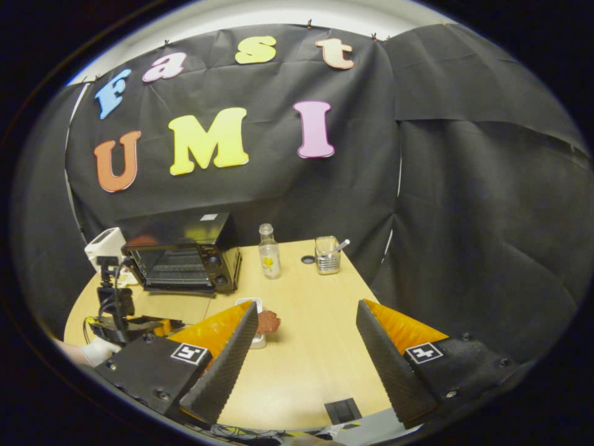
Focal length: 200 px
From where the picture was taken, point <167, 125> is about 0.627 meters away.
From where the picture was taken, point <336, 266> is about 0.607 meters away.
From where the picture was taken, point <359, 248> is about 0.982 meters away.
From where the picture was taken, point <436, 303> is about 0.624 meters away.
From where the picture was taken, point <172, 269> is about 0.551 meters away.
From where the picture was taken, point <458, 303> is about 0.505 meters away.
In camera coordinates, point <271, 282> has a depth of 0.591 meters.
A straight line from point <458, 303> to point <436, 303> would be 0.128 meters long.
